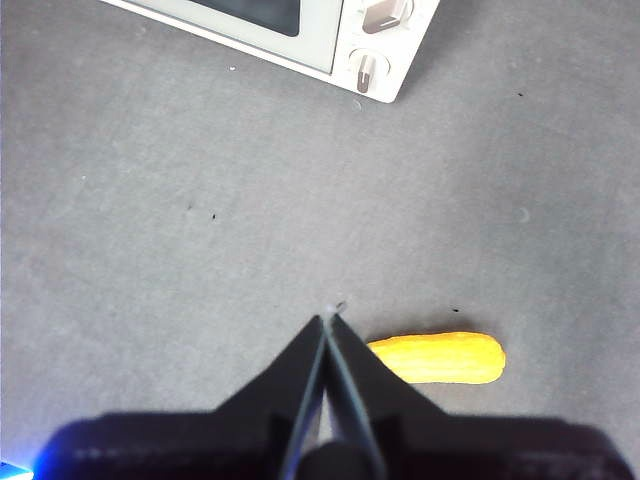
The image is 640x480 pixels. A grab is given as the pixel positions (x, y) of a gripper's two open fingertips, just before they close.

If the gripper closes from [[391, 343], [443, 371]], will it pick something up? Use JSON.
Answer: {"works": false, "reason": "too_narrow"}

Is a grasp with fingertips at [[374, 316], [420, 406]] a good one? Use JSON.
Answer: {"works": true}

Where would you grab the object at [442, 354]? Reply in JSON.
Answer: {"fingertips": [[432, 321], [435, 392]]}

